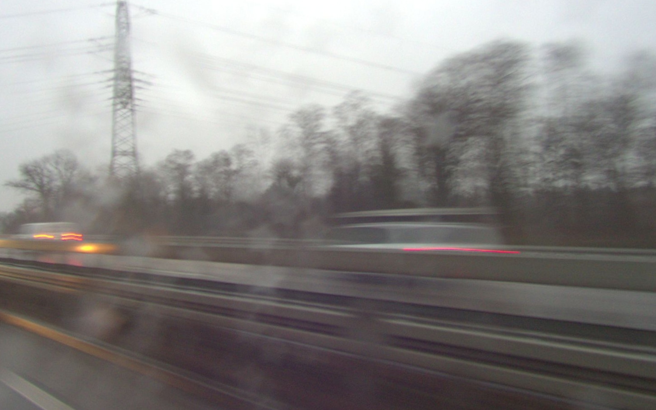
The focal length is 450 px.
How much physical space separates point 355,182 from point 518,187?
17776 millimetres

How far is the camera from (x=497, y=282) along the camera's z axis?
3175 millimetres

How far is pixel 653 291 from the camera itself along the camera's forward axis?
2.73 metres

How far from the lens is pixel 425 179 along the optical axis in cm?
3801

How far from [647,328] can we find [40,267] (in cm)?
919

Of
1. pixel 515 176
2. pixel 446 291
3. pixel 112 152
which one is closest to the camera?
pixel 112 152

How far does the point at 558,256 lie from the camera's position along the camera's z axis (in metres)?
2.96

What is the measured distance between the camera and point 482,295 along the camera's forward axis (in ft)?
10.8

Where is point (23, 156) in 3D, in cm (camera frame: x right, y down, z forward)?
(-274, -42, 386)

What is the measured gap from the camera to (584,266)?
2.90 metres

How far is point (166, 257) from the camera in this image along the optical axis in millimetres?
5465

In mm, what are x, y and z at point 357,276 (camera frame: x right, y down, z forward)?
(240, 585, 3820)

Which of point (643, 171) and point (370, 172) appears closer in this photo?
point (643, 171)

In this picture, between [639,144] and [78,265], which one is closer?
[78,265]

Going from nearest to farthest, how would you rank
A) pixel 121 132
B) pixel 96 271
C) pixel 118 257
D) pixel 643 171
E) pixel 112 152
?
pixel 121 132 → pixel 112 152 → pixel 118 257 → pixel 96 271 → pixel 643 171

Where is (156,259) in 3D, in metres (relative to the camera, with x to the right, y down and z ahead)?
(-2.17, 0.67, 5.51)

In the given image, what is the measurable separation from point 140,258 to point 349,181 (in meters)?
45.8

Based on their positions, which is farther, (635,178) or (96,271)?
(635,178)

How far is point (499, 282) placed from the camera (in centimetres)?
314

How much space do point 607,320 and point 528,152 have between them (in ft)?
124

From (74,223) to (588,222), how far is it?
87.8 feet

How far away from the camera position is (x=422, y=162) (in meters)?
38.3

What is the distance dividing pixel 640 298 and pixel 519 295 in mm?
640
